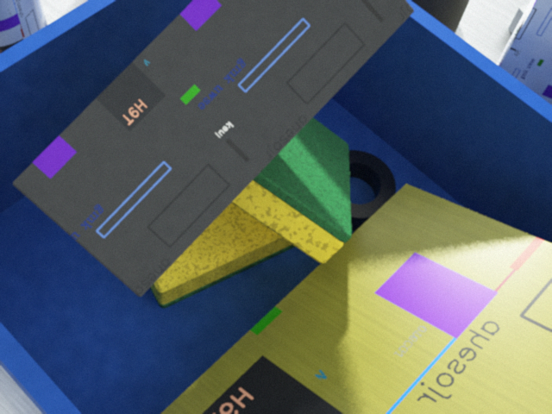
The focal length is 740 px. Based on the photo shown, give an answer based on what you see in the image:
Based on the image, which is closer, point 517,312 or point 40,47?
point 517,312

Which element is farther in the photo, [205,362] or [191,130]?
[205,362]

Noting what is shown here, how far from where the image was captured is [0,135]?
42.4 centimetres

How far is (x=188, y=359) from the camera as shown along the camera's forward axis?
44.3cm

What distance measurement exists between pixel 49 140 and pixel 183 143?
0.18 m

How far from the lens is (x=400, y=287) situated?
15.58 inches

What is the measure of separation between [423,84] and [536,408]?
21.6cm

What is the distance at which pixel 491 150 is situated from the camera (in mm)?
456

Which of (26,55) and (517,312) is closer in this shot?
(517,312)

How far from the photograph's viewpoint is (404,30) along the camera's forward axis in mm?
445

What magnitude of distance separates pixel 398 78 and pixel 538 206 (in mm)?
119

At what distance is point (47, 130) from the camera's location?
45.5 cm

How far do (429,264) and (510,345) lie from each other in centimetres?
6.7

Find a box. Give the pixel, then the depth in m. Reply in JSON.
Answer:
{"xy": [198, 123], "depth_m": 0.315}

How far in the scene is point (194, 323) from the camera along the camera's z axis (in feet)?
1.49

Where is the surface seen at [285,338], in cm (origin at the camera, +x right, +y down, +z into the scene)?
(0.5, 7.0, 39.1)

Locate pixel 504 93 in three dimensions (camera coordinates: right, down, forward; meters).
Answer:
(0.129, -0.064, 0.417)

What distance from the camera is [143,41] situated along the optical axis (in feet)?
1.53

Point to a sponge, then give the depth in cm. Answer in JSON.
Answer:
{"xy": [305, 192], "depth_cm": 39.3}
